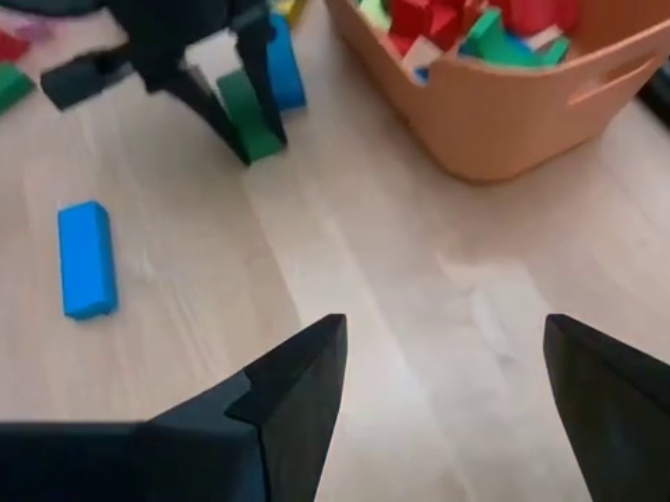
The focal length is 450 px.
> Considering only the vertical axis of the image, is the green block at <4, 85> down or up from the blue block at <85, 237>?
up
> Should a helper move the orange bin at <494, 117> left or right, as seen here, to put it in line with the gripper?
left
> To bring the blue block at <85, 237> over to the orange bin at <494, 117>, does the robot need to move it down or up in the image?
up
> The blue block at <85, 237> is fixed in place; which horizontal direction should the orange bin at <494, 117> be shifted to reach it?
left
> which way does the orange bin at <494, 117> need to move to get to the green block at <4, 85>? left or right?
left
